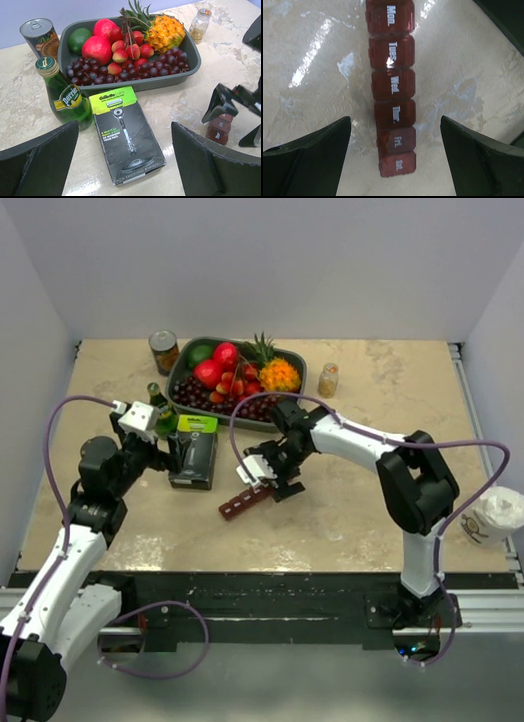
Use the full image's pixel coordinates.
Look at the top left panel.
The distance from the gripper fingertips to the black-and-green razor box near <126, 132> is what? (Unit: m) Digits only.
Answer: 0.159
